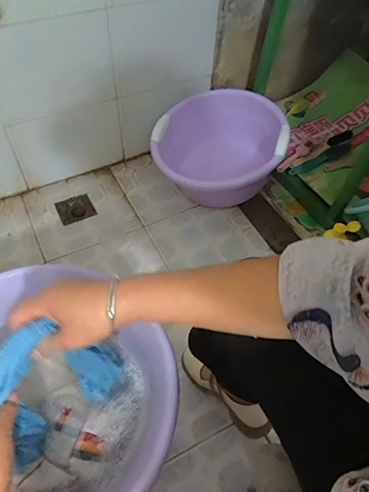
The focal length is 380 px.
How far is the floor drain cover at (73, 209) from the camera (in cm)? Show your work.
Edge pixels: (58, 215), (92, 203)
Real span ≈ 11.1 cm
Apparent span = √((92 − 58)² + (215 − 203)²) = 36 px
Depth = focal length × real span ÷ apparent span = 380 × 11.1 ÷ 36 = 117.2 cm
